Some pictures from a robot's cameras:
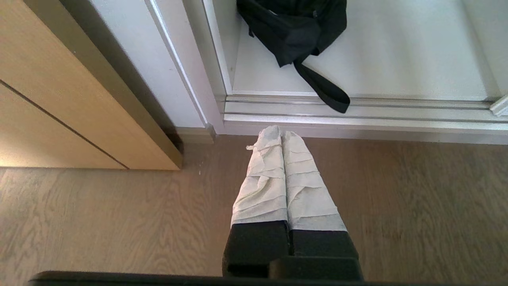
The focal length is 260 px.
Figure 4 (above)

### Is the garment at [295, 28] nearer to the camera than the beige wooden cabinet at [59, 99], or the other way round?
The beige wooden cabinet

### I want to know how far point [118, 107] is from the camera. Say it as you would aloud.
Forty-seven centimetres

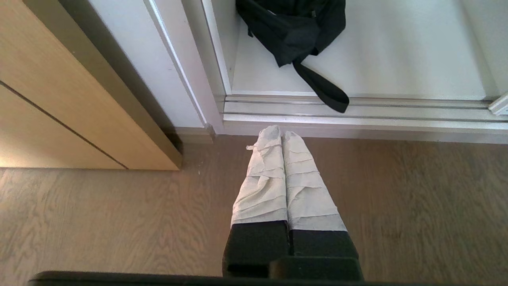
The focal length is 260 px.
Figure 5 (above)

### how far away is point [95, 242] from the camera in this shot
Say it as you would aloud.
Sixty-seven centimetres

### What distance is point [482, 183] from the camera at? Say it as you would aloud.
Seventy-one centimetres

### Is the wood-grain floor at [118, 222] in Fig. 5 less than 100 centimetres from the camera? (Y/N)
Y

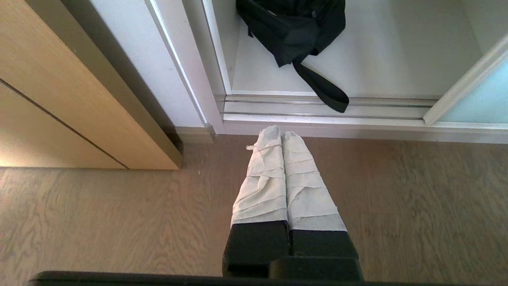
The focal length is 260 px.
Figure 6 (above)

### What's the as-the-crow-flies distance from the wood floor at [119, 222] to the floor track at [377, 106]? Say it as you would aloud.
Seventy-nine centimetres

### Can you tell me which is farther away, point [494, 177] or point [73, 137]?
Point [494, 177]

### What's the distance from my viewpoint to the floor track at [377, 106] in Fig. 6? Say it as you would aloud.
Seventy-three centimetres

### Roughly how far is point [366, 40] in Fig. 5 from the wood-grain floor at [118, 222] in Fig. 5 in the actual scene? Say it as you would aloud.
Ninety-two centimetres

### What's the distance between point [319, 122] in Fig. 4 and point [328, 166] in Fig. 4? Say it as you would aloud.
Thirteen centimetres

